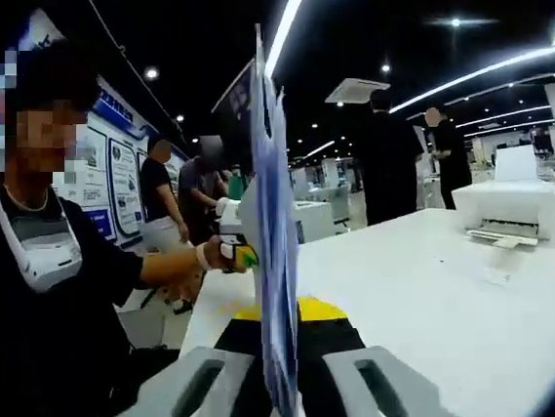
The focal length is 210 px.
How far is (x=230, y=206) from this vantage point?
375mm

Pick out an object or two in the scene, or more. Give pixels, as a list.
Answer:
- white printer (507, 208)

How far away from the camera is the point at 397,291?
1.102ft

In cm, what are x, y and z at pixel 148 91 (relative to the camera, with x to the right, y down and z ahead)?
(-202.7, -179.6, 234.4)

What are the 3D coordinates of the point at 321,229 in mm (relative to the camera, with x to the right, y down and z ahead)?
(484, 228, 2235)

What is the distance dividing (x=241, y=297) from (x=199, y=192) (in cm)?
166.1

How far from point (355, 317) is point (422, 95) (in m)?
4.672

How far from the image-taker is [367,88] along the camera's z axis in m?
2.765

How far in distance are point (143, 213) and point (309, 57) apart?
10.501 ft

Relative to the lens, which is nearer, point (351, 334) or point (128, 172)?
point (351, 334)

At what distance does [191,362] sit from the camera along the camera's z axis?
5.1cm

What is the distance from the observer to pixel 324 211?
7.272ft

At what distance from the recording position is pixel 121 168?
1.852 metres

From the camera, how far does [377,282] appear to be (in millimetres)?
396

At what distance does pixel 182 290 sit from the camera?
1643 millimetres

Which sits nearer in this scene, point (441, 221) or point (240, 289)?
point (240, 289)

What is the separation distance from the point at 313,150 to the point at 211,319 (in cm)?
443.2

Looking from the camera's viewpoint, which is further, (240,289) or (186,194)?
(186,194)
